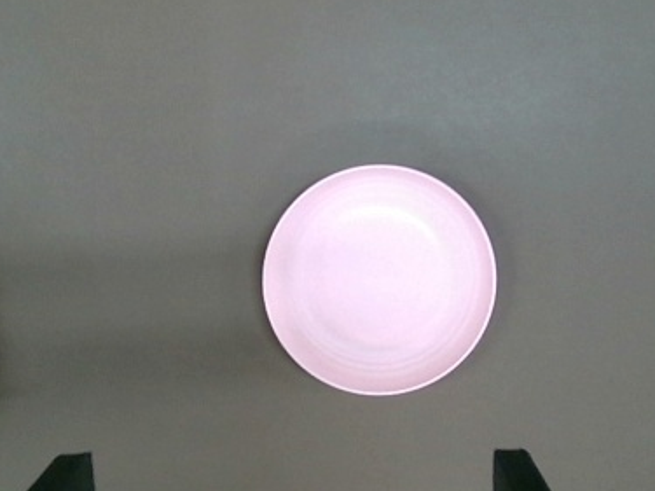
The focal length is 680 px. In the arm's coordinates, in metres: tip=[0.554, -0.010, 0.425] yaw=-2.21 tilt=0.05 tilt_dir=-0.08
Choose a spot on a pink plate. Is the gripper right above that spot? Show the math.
Pink plate: pixel (379, 257)
Spot straight below the gripper: (334, 249)
Error right in the picture ≈ 0.039 m
Error up in the picture ≈ -0.007 m
Picture right, in the arm's axes = (cos(yaw), sin(yaw)) = (cos(-2.21), sin(-2.21)) = (-0.597, -0.803)
Picture up, in the arm's axes = (-sin(yaw), cos(yaw)) = (0.803, -0.597)
Move = error right * picture right + error up * picture up = 0.039 * (-0.597, -0.803) + (-0.007) * (0.803, -0.597) = (-0.029, -0.027) m
Goal = tip + move = (0.554, -0.010) + (-0.029, -0.027) = (0.525, -0.037) m
Length of the move = sqrt((-0.029)^2 + (-0.027)^2) = 0.040 m
Lined up (within 0.02 m)? 0.040 >= 0.02, so no
